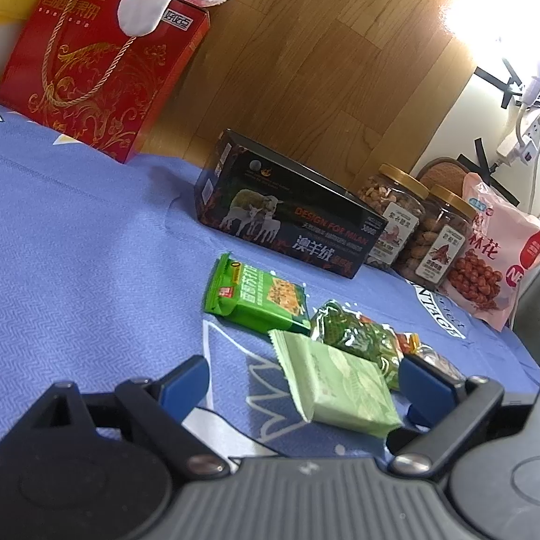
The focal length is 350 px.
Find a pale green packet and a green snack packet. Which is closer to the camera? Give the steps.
Pale green packet: pixel (337, 389), depth ≈ 18.3 cm
Green snack packet: pixel (256, 300), depth ≈ 22.7 cm
Depths: 18.3 < 22.7
Closer: pale green packet
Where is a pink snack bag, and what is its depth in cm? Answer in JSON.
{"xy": [509, 242], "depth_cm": 56.3}
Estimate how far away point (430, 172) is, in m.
0.578
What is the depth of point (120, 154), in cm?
33.0
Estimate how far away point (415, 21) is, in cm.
41.9
